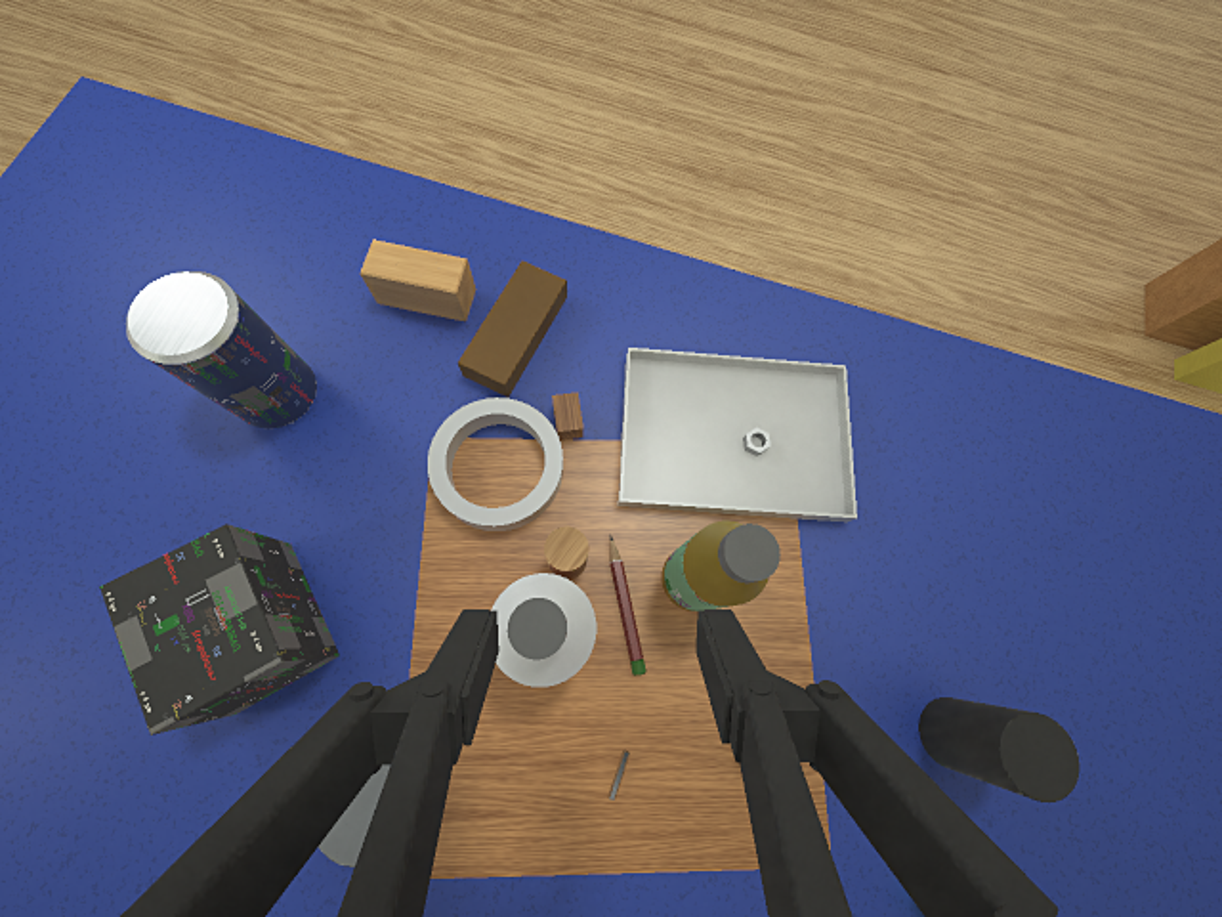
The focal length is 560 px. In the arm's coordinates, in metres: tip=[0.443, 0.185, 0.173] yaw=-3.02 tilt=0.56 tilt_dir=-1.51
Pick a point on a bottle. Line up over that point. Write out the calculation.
Bottle: at (543, 629)
Where the gripper would land: (585, 630)
Gap right in the image ≈ -0.022 m
Gap up in the image ≈ 0.001 m
Image right, in the arm's axes = (cos(yaw), sin(yaw)) = (cos(-3.02), sin(-3.02)) = (-0.993, -0.121)
Image up, in the arm's axes = (-sin(yaw), cos(yaw)) = (0.121, -0.993)
Move = gap right * image right + gap up * image up = -0.022 * (-0.993, -0.121) + 0.001 * (0.121, -0.993) = (0.022, 0.002) m
New position = tip + move = (0.443, 0.185) + (0.022, 0.002) = (0.465, 0.187) m
Length of the move = sqrt(0.022^2 + 0.002^2) = 0.022 m
Lined up to begin with (within 0.02 m)? 0.022 >= 0.02, so no
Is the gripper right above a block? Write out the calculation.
Block: at (568, 415)
Where the gripper would land: (585, 630)
Gap right in the image ≈ -0.015 m
Gap up in the image ≈ 0.165 m
Image right, in the arm's axes = (cos(yaw), sin(yaw)) = (cos(-3.02), sin(-3.02)) = (-0.993, -0.121)
Image up, in the arm's axes = (-sin(yaw), cos(yaw)) = (0.121, -0.993)
Move = gap right * image right + gap up * image up = -0.015 * (-0.993, -0.121) + 0.165 * (0.121, -0.993) = (0.035, -0.162) m
New position = tip + move = (0.443, 0.185) + (0.035, -0.162) = (0.478, 0.023) m
Length of the move = sqrt(0.035^2 + (-0.162)^2) = 0.166 m
Lined up (within 0.02 m)? 0.166 >= 0.02, so no
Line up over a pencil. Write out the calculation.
Pencil: at (627, 612)
Where the gripper would land: (585, 630)
Gap right in the image ≈ 0.033 m
Gap up in the image ≈ 0.014 m
Image right, in the arm's axes = (cos(yaw), sin(yaw)) = (cos(-3.02), sin(-3.02)) = (-0.993, -0.121)
Image up, in the arm's axes = (-sin(yaw), cos(yaw)) = (0.121, -0.993)
Move = gap right * image right + gap up * image up = 0.033 * (-0.993, -0.121) + 0.014 * (0.121, -0.993) = (-0.031, -0.018) m
New position = tip + move = (0.443, 0.185) + (-0.031, -0.018) = (0.412, 0.167) m
Length of the move = sqrt((-0.031)^2 + (-0.018)^2) = 0.036 m
Lined up to begin with (within 0.02 m)? 0.036 >= 0.02, so no
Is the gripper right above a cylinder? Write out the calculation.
Cylinder: at (566, 553)
Where the gripper would land: (585, 630)
Gap right in the image ≈ -0.013 m
Gap up in the image ≈ 0.049 m
Image right, in the arm's axes = (cos(yaw), sin(yaw)) = (cos(-3.02), sin(-3.02)) = (-0.993, -0.121)
Image up, in the arm's axes = (-sin(yaw), cos(yaw)) = (0.121, -0.993)
Move = gap right * image right + gap up * image up = -0.013 * (-0.993, -0.121) + 0.049 * (0.121, -0.993) = (0.019, -0.047) m
New position = tip + move = (0.443, 0.185) + (0.019, -0.047) = (0.462, 0.138) m
Length of the move = sqrt(0.019^2 + (-0.047)^2) = 0.051 m
Lined up (within 0.02 m)? 0.051 >= 0.02, so no
